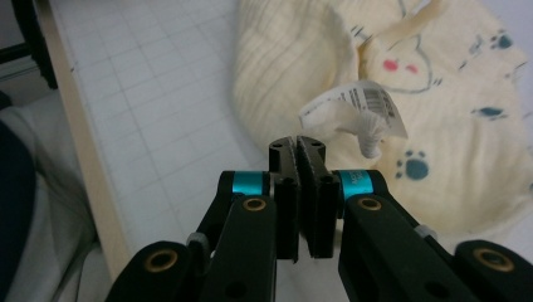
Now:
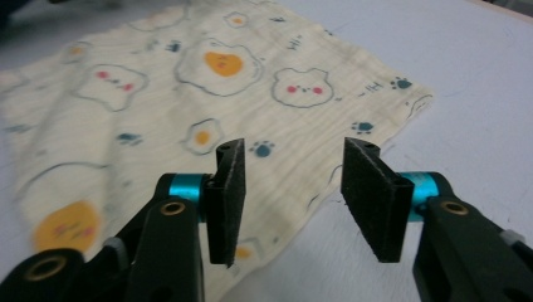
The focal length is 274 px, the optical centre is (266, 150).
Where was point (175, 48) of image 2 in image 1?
out of view
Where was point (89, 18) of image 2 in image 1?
out of view
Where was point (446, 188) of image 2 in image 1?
on the gripper
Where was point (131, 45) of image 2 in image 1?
out of view
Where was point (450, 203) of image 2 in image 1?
on the gripper
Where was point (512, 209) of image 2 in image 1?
out of view
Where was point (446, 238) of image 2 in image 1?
on the gripper
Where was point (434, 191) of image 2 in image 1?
on the gripper
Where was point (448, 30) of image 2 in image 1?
out of view
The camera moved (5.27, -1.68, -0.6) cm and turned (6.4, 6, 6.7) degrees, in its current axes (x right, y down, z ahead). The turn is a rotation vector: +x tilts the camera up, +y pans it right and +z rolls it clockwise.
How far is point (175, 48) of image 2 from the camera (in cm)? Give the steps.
In image 1: out of view, so can't triangulate
Estimated depth: about 26.9 cm
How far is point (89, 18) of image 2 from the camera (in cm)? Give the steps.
In image 1: out of view, so can't triangulate
Estimated depth: about 30.7 cm
